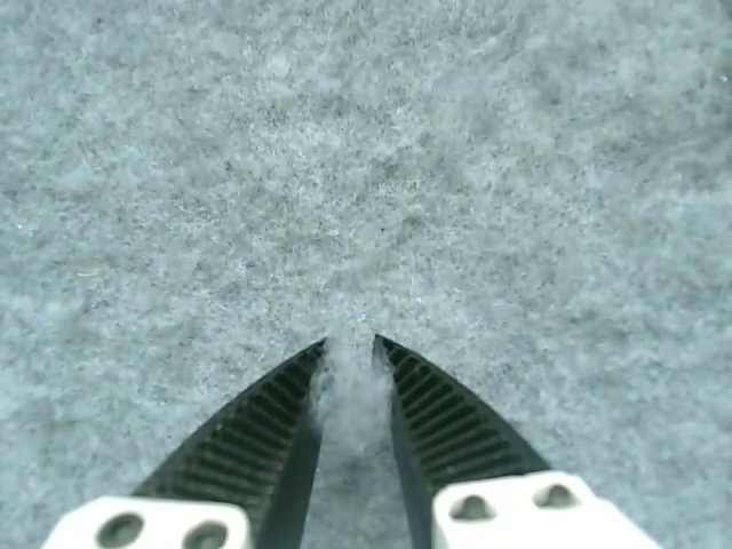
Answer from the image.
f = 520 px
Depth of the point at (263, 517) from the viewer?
7.5 cm
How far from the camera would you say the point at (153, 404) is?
14.0 cm
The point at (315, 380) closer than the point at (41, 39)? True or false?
True
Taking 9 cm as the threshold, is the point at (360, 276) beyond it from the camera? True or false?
True
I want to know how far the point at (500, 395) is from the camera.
13.3 cm
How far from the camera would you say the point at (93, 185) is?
14.6 cm
